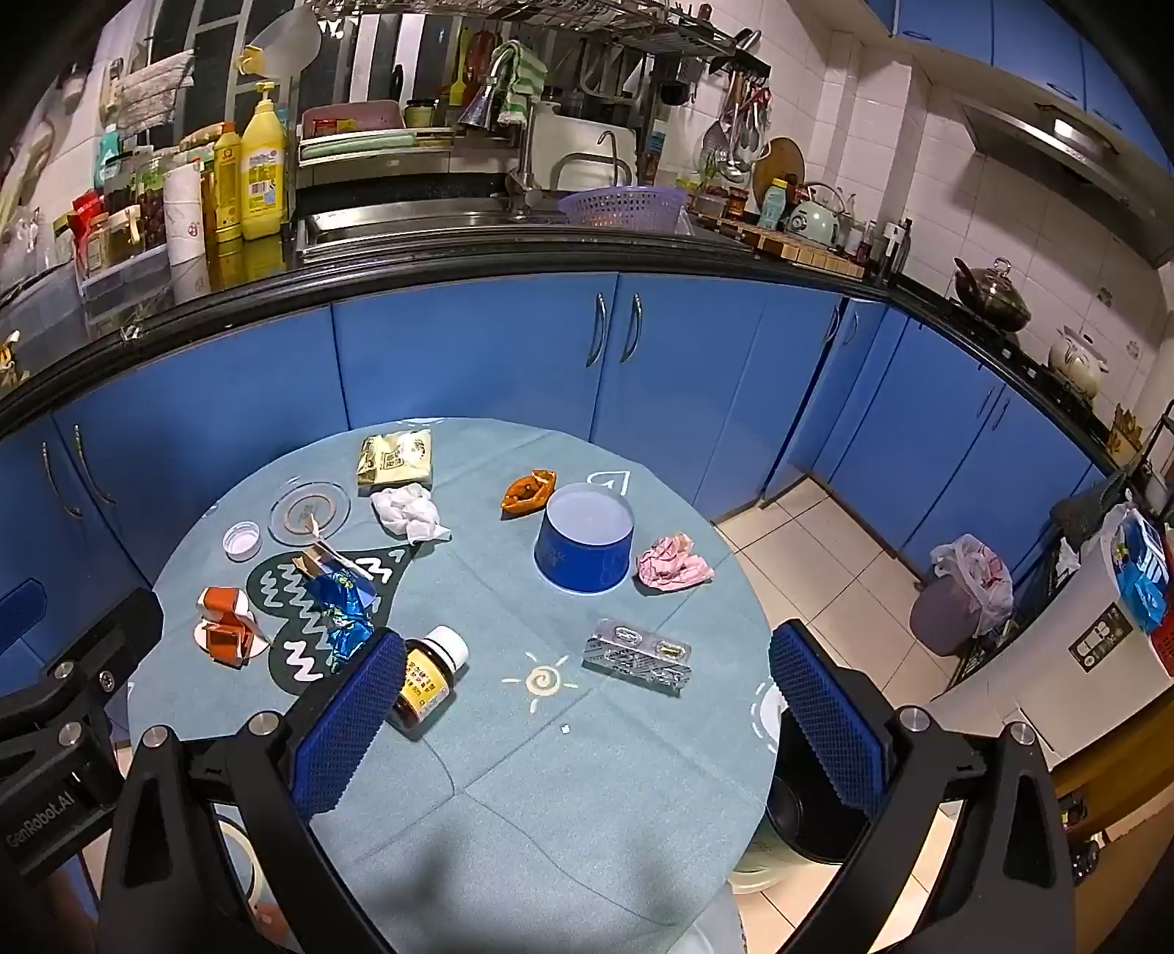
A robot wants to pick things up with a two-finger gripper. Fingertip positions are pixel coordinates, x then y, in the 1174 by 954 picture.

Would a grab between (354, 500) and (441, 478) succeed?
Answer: No

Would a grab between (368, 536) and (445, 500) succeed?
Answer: Yes

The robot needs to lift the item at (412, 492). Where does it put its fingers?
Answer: [[376, 535], [441, 505]]

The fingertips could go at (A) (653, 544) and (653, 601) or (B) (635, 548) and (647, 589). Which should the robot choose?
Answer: A

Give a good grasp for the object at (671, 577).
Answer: [[642, 539], [690, 591]]

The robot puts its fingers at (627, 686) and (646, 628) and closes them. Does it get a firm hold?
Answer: Yes

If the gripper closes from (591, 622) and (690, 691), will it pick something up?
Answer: Yes

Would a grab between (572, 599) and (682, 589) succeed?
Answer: No

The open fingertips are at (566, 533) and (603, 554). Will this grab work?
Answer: No

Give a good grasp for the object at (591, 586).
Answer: [[531, 531], [639, 553]]

